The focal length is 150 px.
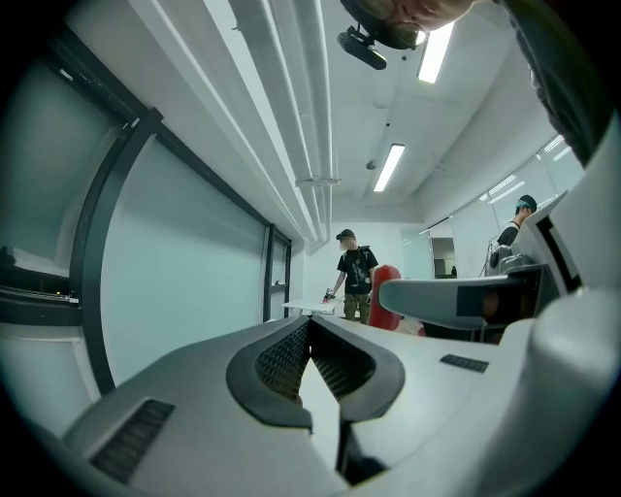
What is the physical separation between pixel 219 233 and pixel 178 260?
0.425m

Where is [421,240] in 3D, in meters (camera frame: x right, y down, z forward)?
(3.083, -0.200, 3.466)

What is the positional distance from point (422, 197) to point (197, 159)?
4.898m

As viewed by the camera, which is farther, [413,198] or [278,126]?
[413,198]

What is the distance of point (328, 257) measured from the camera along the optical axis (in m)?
3.706

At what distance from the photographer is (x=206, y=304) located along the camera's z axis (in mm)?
907

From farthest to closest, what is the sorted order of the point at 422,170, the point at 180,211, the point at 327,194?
the point at 422,170
the point at 327,194
the point at 180,211

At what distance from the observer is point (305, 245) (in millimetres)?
2851

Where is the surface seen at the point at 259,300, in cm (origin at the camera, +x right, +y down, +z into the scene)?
(-62.5, 66.4, 172.3)

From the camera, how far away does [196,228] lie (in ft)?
2.762

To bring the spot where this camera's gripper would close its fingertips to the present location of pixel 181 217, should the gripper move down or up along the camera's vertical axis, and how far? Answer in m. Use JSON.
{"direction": "up", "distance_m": 0.234}

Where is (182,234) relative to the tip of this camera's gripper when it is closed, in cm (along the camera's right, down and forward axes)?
(-78.6, -13.4, 62.5)

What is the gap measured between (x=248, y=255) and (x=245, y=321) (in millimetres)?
712

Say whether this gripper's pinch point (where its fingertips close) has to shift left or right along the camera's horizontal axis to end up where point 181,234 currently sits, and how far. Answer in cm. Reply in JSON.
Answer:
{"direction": "left", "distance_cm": 78.6}

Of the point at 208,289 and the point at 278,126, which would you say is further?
the point at 208,289

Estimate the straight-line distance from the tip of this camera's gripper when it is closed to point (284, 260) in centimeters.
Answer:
268.5

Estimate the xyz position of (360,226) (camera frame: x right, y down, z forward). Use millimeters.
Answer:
(1356, -557, 3767)

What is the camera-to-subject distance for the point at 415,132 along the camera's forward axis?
70.83 inches

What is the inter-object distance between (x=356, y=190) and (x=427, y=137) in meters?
2.052

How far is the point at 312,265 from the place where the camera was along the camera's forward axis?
3720 mm

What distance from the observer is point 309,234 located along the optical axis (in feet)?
10.229

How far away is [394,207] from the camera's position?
3769 mm

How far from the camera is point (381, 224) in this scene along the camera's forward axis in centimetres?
371.1

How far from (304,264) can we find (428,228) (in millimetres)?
3580

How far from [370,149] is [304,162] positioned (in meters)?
2.010

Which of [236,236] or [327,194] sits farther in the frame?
[327,194]

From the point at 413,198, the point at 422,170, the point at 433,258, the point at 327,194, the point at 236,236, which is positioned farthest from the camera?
the point at 413,198
